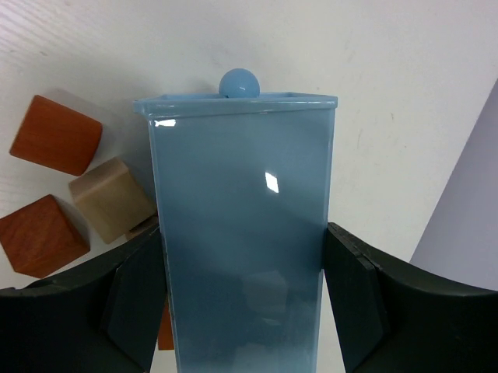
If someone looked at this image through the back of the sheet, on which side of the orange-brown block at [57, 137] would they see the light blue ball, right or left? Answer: Left.
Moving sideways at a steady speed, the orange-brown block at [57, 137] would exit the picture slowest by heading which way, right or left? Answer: Right.
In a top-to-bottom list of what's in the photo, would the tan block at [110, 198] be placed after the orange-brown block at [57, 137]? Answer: Yes.
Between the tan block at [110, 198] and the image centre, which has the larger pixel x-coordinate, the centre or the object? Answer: The centre.
